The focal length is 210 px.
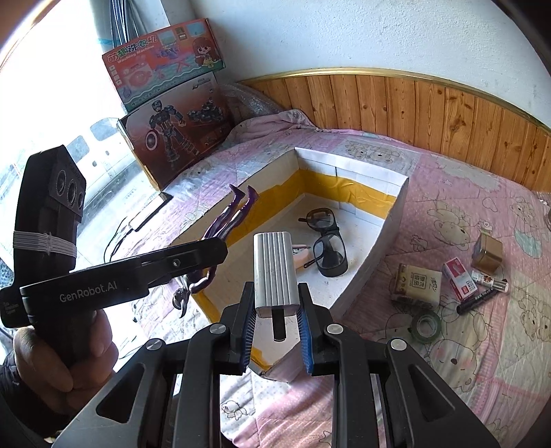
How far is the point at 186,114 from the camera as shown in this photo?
0.685 m

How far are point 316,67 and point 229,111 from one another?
446 millimetres

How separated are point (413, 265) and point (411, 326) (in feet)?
0.344

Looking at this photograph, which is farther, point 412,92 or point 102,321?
point 412,92

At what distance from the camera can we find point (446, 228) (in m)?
0.308

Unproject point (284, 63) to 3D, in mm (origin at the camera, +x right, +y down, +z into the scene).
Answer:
(33, -611, 579)

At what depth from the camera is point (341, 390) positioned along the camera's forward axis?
0.050 metres

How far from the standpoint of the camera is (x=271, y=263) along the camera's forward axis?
109mm

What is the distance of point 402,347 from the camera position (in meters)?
0.063

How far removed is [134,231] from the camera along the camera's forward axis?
1.914ft

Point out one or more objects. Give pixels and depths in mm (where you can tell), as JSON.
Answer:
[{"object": "marker", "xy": [477, 301]}, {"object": "ribbed silver power bank", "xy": [273, 268], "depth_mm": 107}]

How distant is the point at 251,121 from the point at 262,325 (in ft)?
2.383

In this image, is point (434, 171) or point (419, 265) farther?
point (434, 171)

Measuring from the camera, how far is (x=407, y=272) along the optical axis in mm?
263

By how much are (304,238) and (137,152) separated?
2.121ft

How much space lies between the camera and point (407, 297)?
9.57 inches

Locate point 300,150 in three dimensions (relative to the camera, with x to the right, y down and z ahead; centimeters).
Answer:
(4.7, -15.7, 37.8)

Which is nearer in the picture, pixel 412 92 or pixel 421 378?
pixel 421 378
